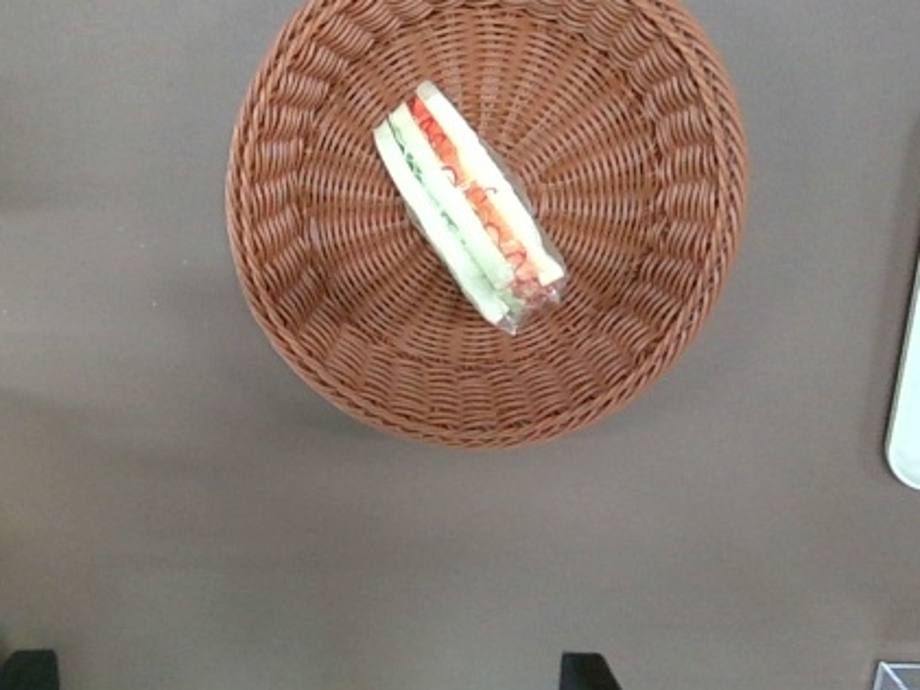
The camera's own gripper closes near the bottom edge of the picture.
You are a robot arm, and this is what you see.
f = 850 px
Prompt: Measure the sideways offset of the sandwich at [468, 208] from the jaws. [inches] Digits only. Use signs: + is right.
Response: +2.4

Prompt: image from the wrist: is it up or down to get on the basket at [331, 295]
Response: up

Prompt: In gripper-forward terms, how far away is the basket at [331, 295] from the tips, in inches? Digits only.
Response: 15.7

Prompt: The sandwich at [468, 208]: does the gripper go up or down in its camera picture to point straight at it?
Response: up

